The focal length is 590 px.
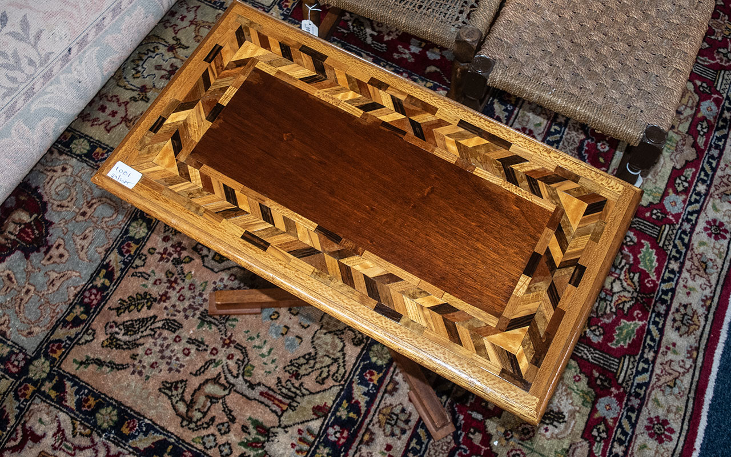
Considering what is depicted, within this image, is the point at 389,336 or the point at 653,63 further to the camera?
the point at 653,63

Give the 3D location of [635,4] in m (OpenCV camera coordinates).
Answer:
(0.75, -0.62, 1.63)

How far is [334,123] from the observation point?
1.35 m

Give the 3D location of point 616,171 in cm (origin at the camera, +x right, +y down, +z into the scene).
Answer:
(77, -17, 179)

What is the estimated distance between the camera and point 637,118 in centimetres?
150

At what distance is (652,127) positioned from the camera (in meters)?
1.48

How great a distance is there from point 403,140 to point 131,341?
3.34 feet

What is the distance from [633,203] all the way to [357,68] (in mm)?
709

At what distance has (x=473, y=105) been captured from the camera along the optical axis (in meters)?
1.66

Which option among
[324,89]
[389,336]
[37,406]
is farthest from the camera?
[37,406]

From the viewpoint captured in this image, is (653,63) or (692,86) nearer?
(653,63)

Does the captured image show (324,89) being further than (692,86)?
No

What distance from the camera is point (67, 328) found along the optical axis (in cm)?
173

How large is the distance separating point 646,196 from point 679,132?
293 millimetres

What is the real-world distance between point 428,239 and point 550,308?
291 mm

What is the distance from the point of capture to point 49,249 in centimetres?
182

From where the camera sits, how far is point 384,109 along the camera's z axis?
138 centimetres

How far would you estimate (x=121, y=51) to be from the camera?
1.91 m

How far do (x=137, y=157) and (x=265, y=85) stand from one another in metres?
0.34

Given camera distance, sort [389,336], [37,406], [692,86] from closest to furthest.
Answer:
[389,336] → [37,406] → [692,86]

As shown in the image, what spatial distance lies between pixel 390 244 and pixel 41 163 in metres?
1.34

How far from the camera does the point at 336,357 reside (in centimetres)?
172

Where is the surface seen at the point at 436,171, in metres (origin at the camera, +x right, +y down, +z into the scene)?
(0.16, -0.13, 1.32)
